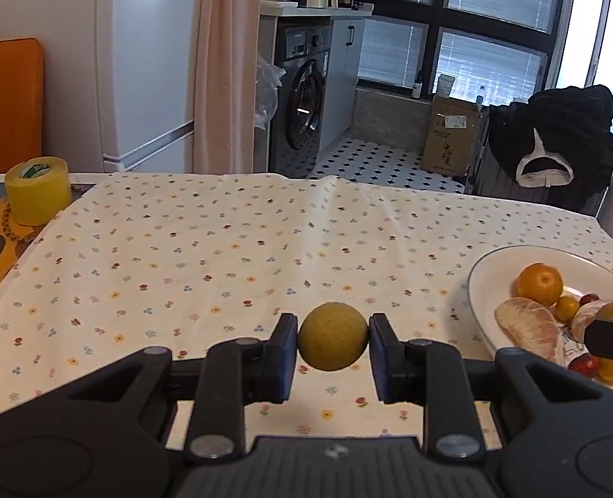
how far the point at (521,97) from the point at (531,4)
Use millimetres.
They're about 647 mm apart.

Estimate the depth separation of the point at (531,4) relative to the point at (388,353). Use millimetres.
1928 mm, approximately.

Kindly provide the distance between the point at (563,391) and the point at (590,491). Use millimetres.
Approximately 36 mm.

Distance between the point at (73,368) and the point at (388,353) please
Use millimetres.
Best guess: 220 mm.

